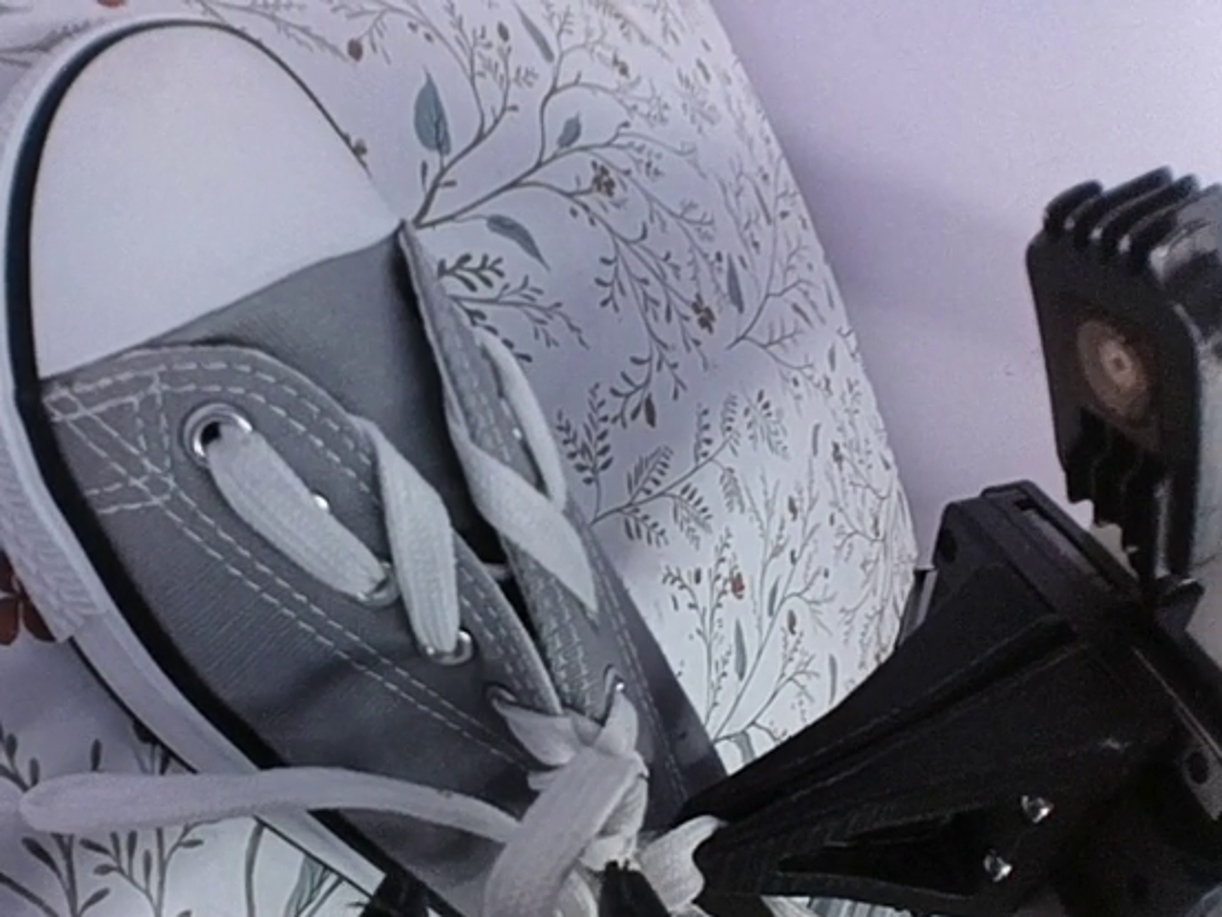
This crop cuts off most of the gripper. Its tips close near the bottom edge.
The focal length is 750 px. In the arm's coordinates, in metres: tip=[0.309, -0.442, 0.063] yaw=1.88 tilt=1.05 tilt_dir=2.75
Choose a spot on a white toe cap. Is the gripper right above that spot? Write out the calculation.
White toe cap: pixel (211, 155)
Where the gripper would land: (515, 901)
Offset right in the picture: about -0.050 m
Offset up in the picture: about 0.101 m
Picture right, in the arm's axes = (cos(yaw), sin(yaw)) = (cos(1.88), sin(1.88)) = (-0.304, 0.953)
Picture up, in the arm's axes = (-sin(yaw), cos(yaw)) = (-0.953, -0.304)
Move = offset right * picture right + offset up * picture up = -0.050 * (-0.304, 0.953) + 0.101 * (-0.953, -0.304) = (-0.081, -0.078) m
Goal = tip + move = (0.309, -0.442) + (-0.081, -0.078) = (0.228, -0.520) m
Distance to move = sqrt((-0.081)^2 + (-0.078)^2) = 0.112 m
Lined up (within 0.02 m)? 0.112 >= 0.02, so no
